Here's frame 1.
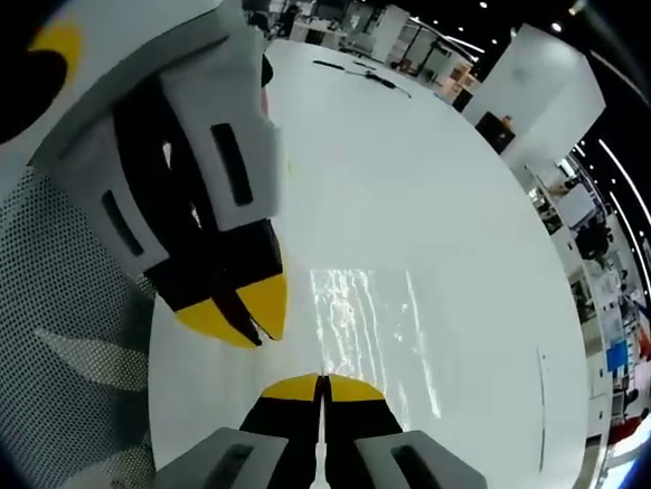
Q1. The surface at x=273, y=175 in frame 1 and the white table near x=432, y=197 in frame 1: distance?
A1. 35.8 centimeters

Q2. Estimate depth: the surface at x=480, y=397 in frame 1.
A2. 19.1 centimeters

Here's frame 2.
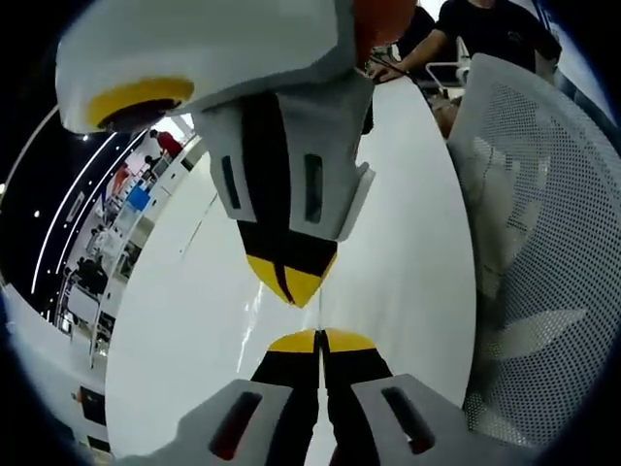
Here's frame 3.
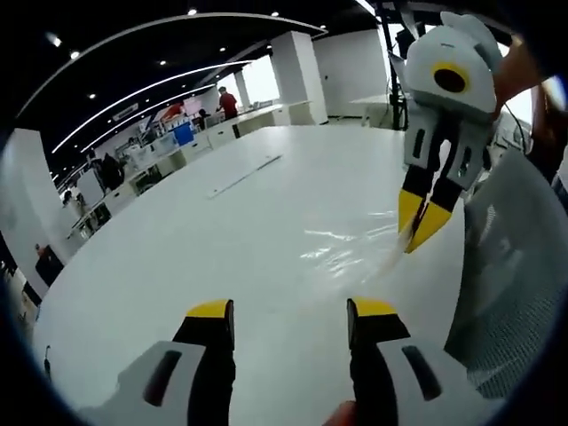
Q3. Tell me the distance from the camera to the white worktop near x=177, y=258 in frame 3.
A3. 32.4 centimeters

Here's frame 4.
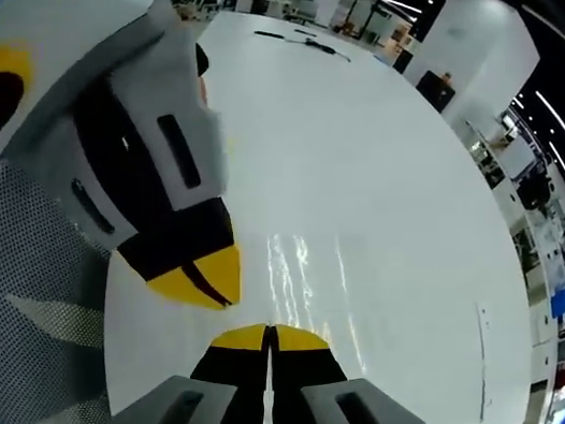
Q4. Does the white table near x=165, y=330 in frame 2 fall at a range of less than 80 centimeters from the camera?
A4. Yes

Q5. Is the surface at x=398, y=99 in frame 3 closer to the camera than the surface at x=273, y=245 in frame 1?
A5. No

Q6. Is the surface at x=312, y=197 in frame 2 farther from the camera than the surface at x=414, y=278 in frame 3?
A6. No

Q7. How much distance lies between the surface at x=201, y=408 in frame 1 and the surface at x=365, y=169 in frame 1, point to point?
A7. 34.6 centimeters

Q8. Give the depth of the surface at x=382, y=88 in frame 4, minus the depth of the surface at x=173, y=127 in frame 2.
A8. -368.5 centimeters

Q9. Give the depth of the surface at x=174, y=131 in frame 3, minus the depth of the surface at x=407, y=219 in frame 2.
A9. 169.2 centimeters

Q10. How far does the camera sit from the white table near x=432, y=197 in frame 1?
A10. 36.2 centimeters

